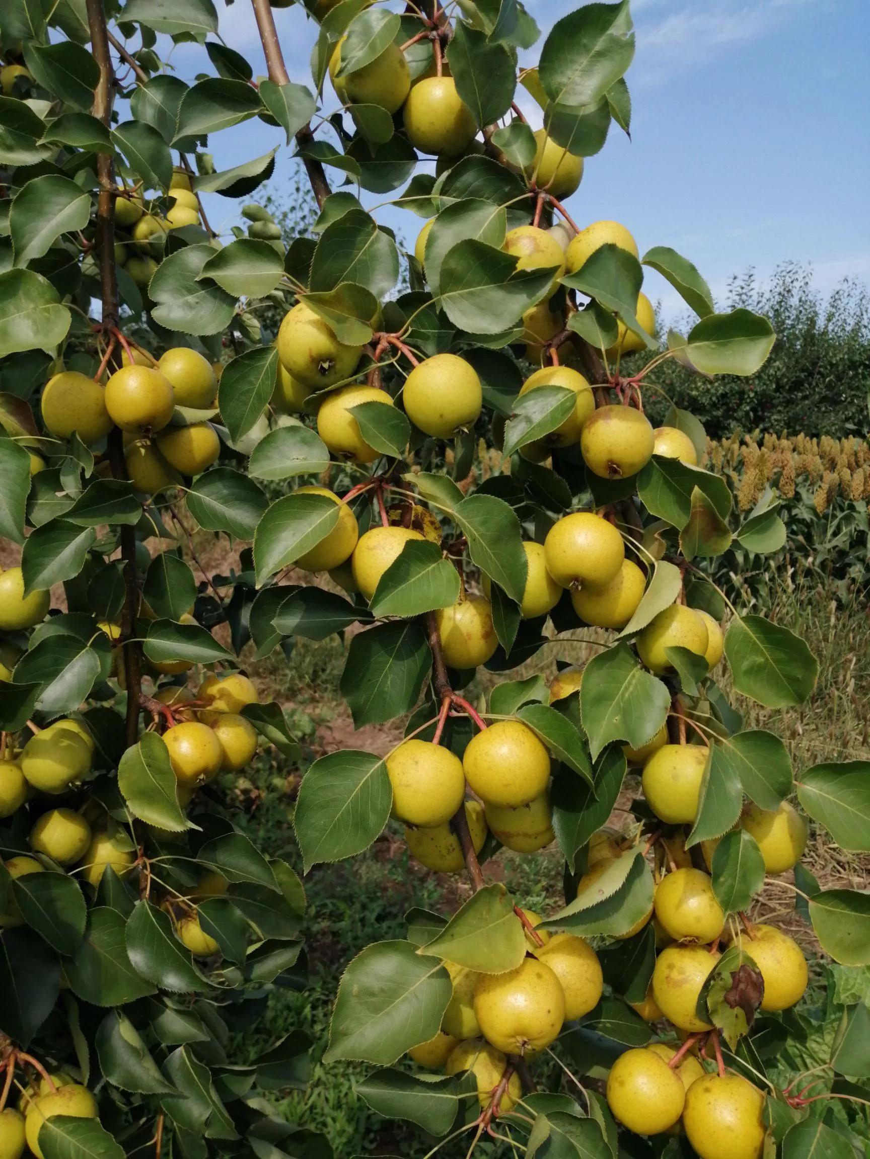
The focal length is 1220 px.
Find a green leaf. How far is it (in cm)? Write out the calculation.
Position in the image: (387, 1004)
Opposite edges: (333, 1062), (430, 958)
Size in the image = √((430 - 333)² + (1062 - 958)²) = 142 px
Actual size ≈ 7.3 cm
Distance = focal length · actual size / size in the image = 1220 · 7.3 / 142 = 62.7 cm
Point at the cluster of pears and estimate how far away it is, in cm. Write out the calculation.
Position in the image: (512, 1009)
Opposite edges: (444, 1072), (588, 944)
Size in the image = √((588 - 444)² + (1072 - 944)²) = 193 px
Actual size ≈ 10.4 cm
Distance = focal length · actual size / size in the image = 1220 · 10.4 / 193 = 65.7 cm
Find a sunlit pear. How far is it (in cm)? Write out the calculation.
Position in the image: (520, 1007)
Opposite edges: (494, 1046), (548, 966)
Size in the image = √((548 - 494)² + (1046 - 966)²) = 97 px
Actual size ≈ 4.9 cm
Distance = focal length · actual size / size in the image = 1220 · 4.9 / 97 = 61.6 cm
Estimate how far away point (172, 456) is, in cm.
81.2
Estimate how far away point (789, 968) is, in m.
0.666
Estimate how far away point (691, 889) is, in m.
0.665
